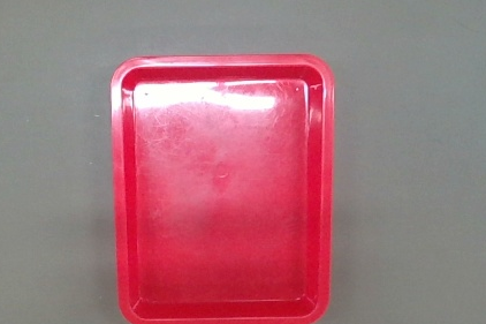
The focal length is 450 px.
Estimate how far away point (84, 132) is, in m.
0.560
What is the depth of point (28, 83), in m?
0.552
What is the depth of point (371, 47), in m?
0.544
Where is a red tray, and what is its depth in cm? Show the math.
Pixel: (223, 136)
Endpoints: (114, 193), (330, 189)
Size in pixels = √((330 − 114)² + (193 − 189)²) = 216 px
Actual size ≈ 26.4 cm
Distance = focal length × actual size / size in pixels = 450 × 26.4 / 216 = 55.0 cm
